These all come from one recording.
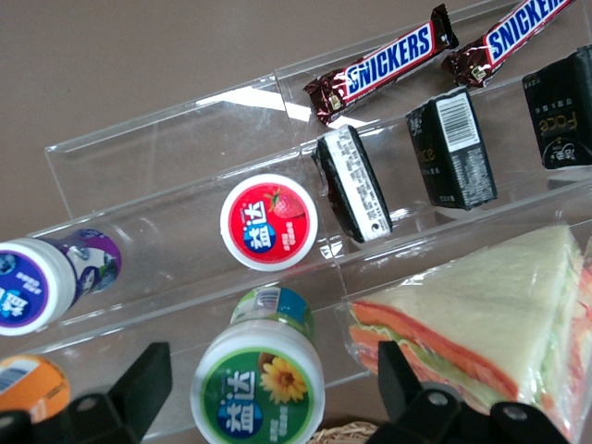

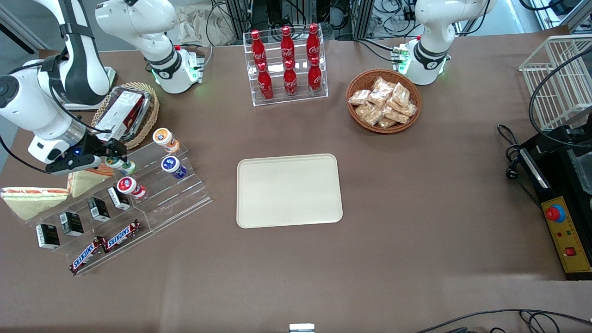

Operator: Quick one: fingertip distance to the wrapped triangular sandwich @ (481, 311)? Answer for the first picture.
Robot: 9.1 centimetres
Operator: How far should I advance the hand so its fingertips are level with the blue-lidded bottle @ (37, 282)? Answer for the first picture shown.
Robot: 4.7 centimetres
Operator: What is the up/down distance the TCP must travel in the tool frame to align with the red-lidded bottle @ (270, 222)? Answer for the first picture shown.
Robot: Up 4.7 centimetres
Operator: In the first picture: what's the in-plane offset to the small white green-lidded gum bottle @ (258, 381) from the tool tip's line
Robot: Left 0.7 centimetres, down 0.9 centimetres
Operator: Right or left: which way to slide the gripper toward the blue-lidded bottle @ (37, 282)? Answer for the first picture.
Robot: Left
